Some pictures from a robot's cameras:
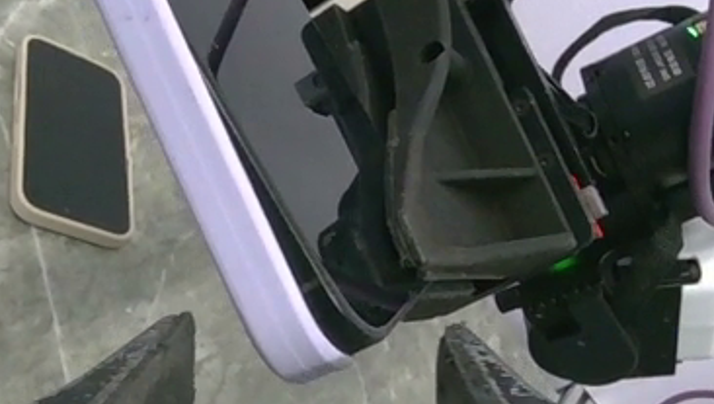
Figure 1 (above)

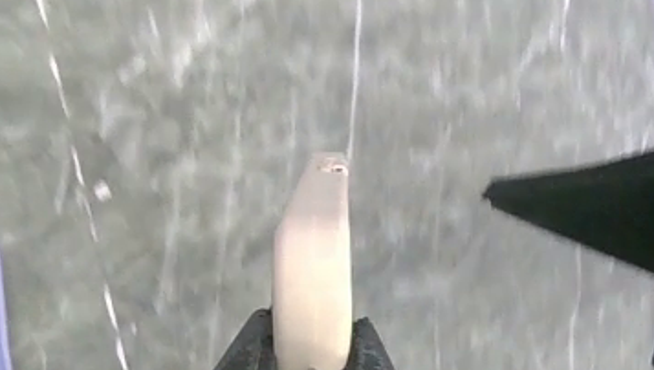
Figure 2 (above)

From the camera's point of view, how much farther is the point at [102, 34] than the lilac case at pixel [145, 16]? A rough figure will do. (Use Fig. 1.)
0.49 m
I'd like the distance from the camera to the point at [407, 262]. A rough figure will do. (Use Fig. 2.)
0.46 m
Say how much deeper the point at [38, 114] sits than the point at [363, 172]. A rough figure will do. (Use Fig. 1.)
0.32 m
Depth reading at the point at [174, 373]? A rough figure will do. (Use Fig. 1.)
0.13 m
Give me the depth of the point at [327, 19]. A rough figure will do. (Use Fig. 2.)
0.46 m
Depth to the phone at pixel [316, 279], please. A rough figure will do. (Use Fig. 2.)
0.11 m
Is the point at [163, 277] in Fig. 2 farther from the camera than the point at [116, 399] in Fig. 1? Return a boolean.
true
